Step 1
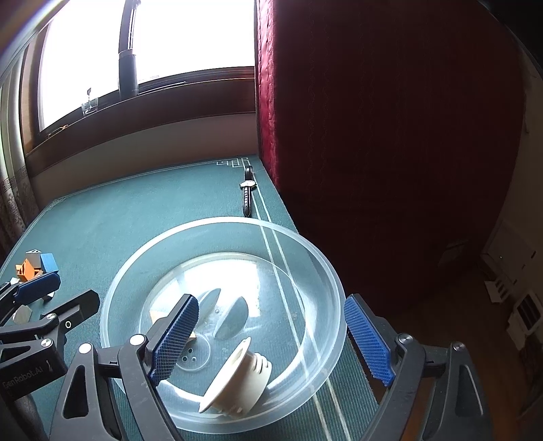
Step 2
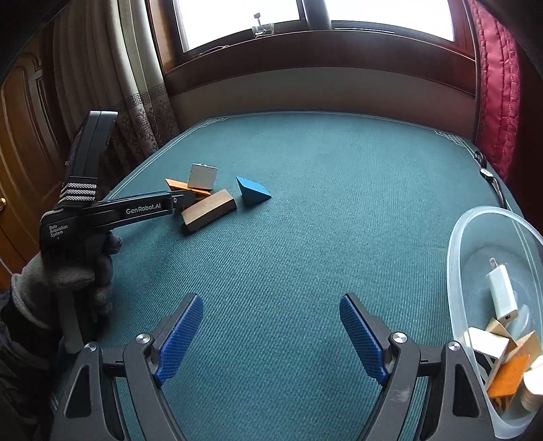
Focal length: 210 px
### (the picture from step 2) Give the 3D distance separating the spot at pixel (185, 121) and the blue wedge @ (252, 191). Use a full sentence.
The estimated distance from the blue wedge @ (252, 191) to the spot at pixel (185, 121) is 0.690 m.

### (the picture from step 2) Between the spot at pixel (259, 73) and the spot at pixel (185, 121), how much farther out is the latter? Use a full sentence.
Along the depth axis, the spot at pixel (185, 121) lies beyond the spot at pixel (259, 73) by 0.208 m.

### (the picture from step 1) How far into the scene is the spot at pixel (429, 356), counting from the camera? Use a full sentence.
The z-distance from the camera to the spot at pixel (429, 356) is 0.055 m.

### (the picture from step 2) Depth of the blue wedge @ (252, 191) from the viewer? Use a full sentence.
By my estimate, the blue wedge @ (252, 191) is 0.219 m from the camera.

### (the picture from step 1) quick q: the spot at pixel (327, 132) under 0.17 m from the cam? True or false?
False.

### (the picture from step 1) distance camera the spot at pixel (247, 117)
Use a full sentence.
The z-distance from the camera to the spot at pixel (247, 117) is 0.529 m.

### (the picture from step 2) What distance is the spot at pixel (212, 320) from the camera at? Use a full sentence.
The picture puts the spot at pixel (212, 320) at a depth of 0.148 m.

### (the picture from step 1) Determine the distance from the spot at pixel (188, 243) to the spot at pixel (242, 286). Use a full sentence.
The Euclidean distance from the spot at pixel (188, 243) to the spot at pixel (242, 286) measures 0.087 m.

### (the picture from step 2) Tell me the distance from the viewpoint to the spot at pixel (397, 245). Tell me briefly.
The depth of the spot at pixel (397, 245) is 0.164 m.

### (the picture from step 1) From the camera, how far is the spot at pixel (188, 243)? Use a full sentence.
The range from the camera to the spot at pixel (188, 243) is 0.241 m.

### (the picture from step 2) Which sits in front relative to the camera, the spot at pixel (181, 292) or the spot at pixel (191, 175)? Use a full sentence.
Of the spot at pixel (181, 292) and the spot at pixel (191, 175), the shallower in depth is the spot at pixel (181, 292).

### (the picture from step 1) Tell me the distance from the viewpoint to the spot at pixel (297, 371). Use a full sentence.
The spot at pixel (297, 371) is at a depth of 0.144 m.

